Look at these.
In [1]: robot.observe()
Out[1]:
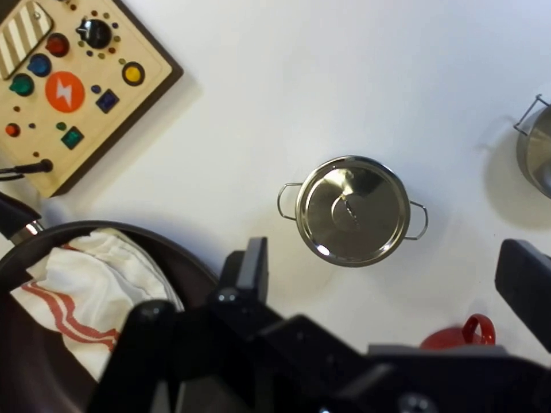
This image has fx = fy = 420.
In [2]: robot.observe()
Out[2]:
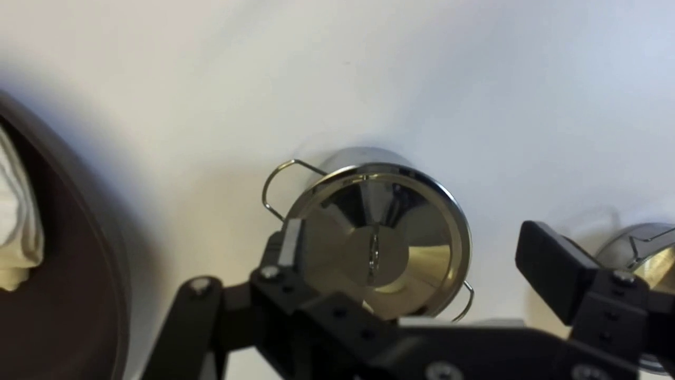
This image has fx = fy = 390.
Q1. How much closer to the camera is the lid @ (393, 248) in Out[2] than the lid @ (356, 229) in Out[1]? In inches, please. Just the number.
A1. 6.6

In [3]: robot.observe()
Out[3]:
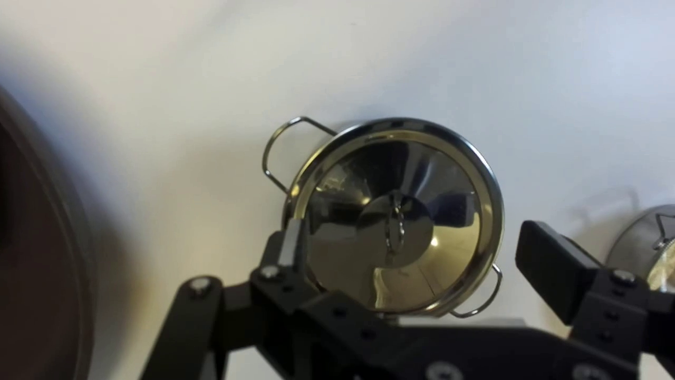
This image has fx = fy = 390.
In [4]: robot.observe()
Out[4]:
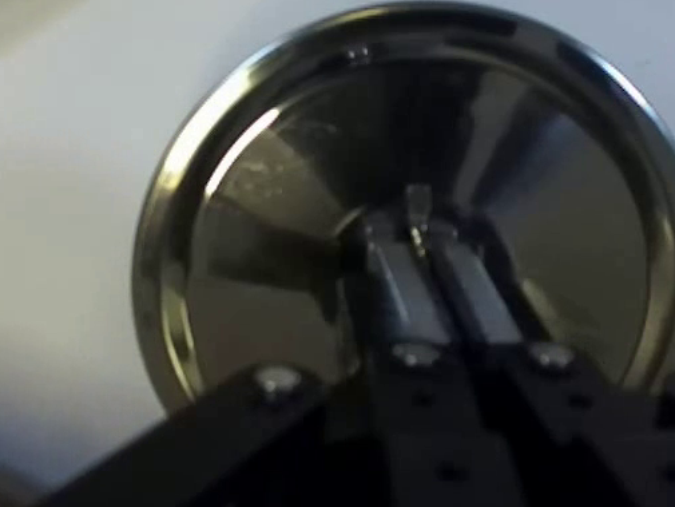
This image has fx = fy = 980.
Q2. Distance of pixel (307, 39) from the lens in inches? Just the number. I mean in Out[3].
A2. 8.4

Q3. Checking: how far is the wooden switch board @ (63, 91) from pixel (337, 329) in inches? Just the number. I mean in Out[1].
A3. 14.9

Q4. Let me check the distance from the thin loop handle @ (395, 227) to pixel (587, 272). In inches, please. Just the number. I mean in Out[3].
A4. 3.0

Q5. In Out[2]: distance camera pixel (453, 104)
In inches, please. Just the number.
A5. 9.5

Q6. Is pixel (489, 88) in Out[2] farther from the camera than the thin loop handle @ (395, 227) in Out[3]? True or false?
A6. True.

